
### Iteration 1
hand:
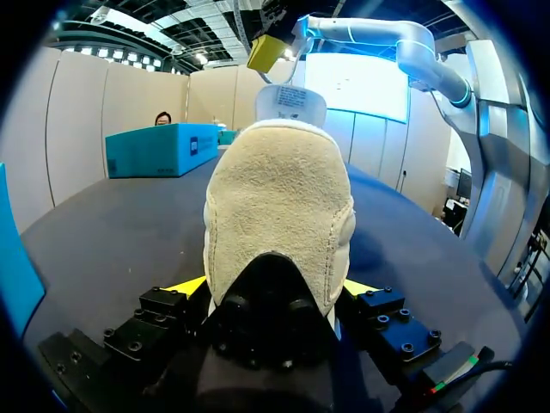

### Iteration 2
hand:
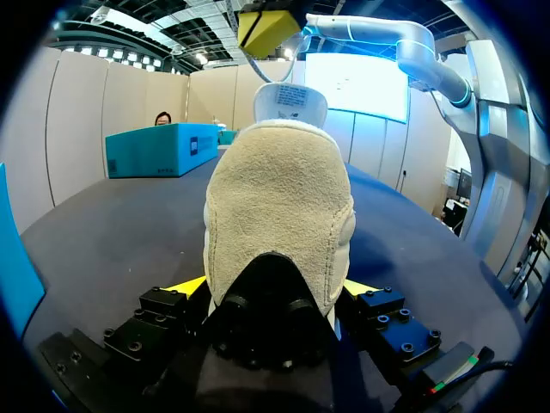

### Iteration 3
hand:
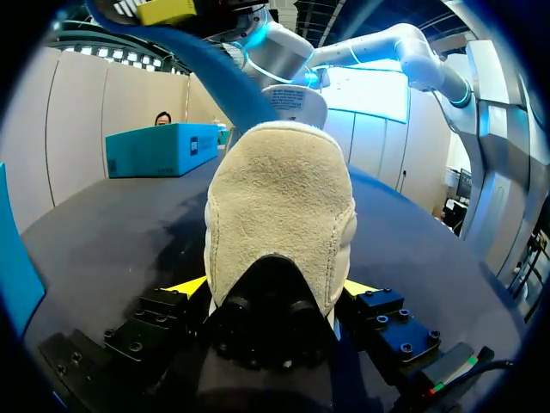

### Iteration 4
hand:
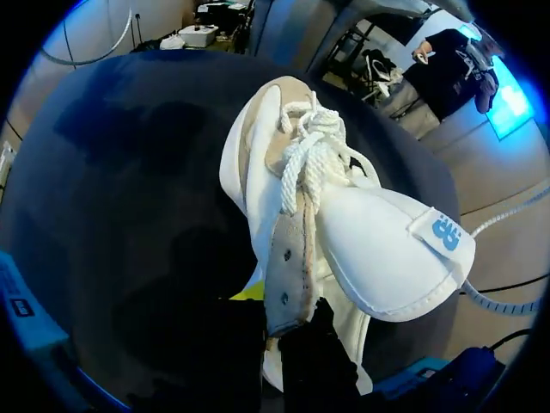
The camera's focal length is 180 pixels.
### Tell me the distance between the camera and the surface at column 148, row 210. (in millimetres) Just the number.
183

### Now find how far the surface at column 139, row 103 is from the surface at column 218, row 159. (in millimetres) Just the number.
207

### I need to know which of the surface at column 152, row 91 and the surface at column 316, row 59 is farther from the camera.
surface at column 316, row 59

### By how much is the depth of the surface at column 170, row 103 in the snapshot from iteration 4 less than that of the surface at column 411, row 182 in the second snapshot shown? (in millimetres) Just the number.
1729

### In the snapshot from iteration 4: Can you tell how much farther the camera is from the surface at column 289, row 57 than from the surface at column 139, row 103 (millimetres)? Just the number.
292

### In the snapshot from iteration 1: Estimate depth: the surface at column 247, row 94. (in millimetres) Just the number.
2074

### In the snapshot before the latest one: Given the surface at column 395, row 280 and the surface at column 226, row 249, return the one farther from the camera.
surface at column 395, row 280

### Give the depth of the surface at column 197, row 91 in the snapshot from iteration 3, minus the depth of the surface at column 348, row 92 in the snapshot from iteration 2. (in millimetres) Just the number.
813

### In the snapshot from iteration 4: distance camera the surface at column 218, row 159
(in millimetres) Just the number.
224

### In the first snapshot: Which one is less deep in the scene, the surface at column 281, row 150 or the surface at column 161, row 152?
surface at column 281, row 150

